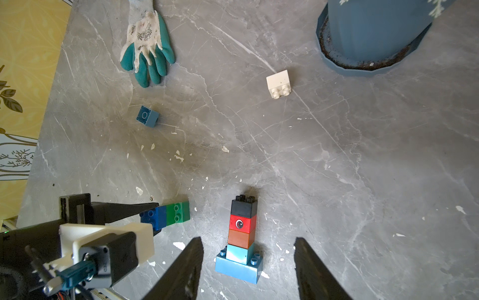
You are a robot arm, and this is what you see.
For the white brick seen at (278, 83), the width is 0.032m.
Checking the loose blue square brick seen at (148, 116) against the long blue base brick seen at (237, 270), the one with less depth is the long blue base brick.
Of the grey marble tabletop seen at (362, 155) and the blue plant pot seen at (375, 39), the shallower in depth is the blue plant pot.
